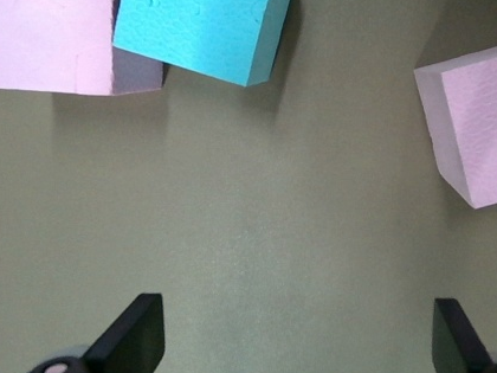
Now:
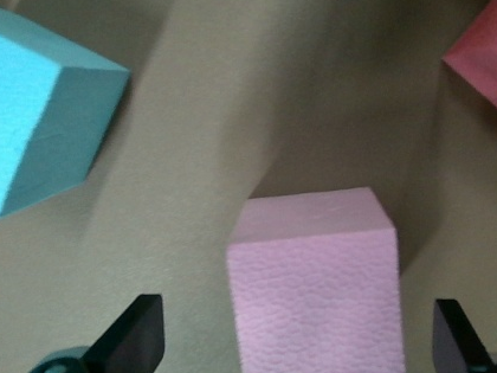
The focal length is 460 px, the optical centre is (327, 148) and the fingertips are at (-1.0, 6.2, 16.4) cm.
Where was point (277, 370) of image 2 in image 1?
[496, 177]
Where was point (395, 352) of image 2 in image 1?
out of view
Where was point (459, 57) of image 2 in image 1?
out of view
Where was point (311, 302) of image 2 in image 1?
out of view
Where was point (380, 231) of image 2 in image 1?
out of view
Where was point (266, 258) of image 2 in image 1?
[478, 77]
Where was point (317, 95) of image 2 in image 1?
out of view
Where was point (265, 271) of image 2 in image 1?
[477, 89]
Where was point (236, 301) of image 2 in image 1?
[455, 120]
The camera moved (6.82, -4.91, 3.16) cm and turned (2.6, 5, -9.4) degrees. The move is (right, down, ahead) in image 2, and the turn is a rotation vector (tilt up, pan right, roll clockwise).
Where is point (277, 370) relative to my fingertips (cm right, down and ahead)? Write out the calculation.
In image 1: (496, 177)
Lens distortion: small
Without the rotation = (496, 177) rotated by (-2.6, -5, 9.4) degrees = (444, 220)
Disparity in x = 444 - 277 = 167 px
Pixels from centre = 444 - 327 = 117 px
Depth = (focal length * move right - pixels from centre * move ahead) / disparity = (460 * 6.82 - 117 * 3.16) / 167 = (3137.2 - 369.72) / 167 = 2767.48 / 167 = 16.6 cm
Right of the camera = (x - centre x) * depth / focal length = (277 - 327) * 16.6 / 460 = -1.8 cm
Down from the camera = (y - centre y) * depth / focal length = (370 - 148) * 16.6 / 460 = 8.0 cm
From the fingertips = (right, down, depth) - fingertips = (-1.8, 8.0, 16.6) - (-1.0, 6.2, 16.4) = (-0.8, 1.8, 0.2) cm
Would closing now pinch that exact spot? no
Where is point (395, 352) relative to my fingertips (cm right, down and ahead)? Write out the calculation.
In image 1: out of view, so can't triangulate
Depth by eye: about 16.4 cm
Right of the camera = (x - centre x) * depth / focal length = (395 - 327) * 16.4 / 460 = 2.4 cm
Down from the camera = (y - centre y) * depth / focal length = (352 - 148) * 16.4 / 460 = 7.3 cm
From the fingertips = (right, down, depth) - fingertips = (2.4, 7.3, 16.4) - (-1.0, 6.2, 16.4) = (3.4, 1.1, 0.0) cm
Would closing now pinch that exact spot? maybe
